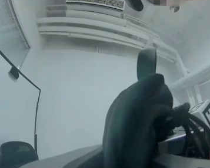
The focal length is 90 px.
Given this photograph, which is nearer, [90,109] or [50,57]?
[90,109]

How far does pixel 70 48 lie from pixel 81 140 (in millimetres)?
1654

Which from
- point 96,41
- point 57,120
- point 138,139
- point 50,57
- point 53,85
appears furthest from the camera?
point 96,41

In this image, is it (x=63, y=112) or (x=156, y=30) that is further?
(x=156, y=30)

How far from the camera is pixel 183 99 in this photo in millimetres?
1735

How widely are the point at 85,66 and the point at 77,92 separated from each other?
1.696 feet

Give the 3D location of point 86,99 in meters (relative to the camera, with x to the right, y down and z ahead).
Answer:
(-0.288, 0.227, 1.326)

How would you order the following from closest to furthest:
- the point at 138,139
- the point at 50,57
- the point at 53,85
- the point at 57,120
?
the point at 138,139
the point at 57,120
the point at 53,85
the point at 50,57

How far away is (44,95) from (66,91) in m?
0.344

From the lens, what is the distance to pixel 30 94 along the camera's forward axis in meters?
0.881

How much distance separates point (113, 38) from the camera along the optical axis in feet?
5.269

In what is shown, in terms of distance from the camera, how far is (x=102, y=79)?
1.539 m

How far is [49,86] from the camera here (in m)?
1.305

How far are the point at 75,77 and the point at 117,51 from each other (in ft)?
3.567

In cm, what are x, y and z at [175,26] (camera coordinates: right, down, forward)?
(167.5, -150.1, 168.7)

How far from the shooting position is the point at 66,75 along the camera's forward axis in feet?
4.741

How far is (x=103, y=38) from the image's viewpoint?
5.320ft

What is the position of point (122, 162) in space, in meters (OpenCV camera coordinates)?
(0.015, 0.072, 0.062)

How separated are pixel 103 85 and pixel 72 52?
2.915 ft

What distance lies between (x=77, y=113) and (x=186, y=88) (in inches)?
91.44

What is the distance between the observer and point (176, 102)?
1713 millimetres

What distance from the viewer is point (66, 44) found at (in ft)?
5.820

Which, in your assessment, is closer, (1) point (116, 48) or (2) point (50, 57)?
(2) point (50, 57)
